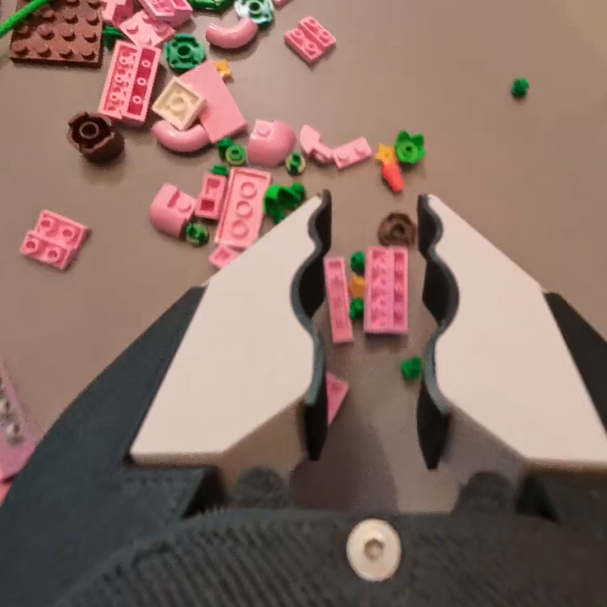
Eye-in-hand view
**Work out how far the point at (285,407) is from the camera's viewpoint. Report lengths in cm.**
Approximately 7 centimetres.

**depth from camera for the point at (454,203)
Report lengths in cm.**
18 centimetres.

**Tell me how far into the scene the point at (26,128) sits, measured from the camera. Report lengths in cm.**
It's about 19 centimetres away.

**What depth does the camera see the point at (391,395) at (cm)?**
About 18 centimetres from the camera.

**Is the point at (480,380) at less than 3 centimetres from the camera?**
nope

